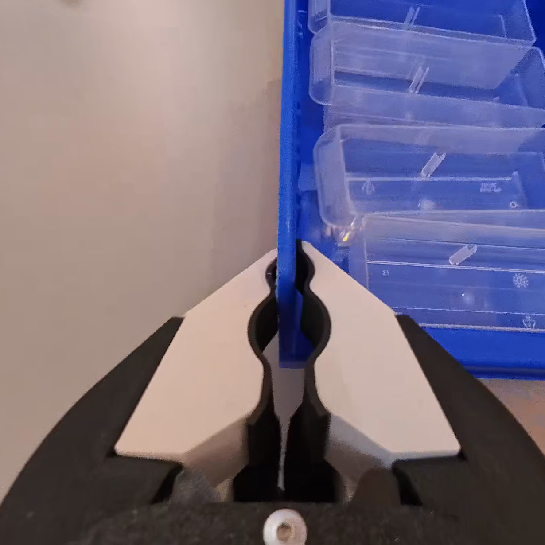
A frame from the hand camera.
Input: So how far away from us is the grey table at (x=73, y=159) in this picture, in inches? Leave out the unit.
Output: 10.9
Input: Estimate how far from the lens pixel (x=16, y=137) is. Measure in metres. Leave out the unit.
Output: 0.284
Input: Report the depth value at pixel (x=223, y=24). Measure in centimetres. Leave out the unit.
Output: 35.5
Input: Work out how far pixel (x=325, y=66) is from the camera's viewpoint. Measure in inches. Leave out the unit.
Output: 9.1
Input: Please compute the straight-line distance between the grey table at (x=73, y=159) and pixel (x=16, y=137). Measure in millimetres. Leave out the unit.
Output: 49
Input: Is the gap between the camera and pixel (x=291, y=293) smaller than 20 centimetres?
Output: Yes
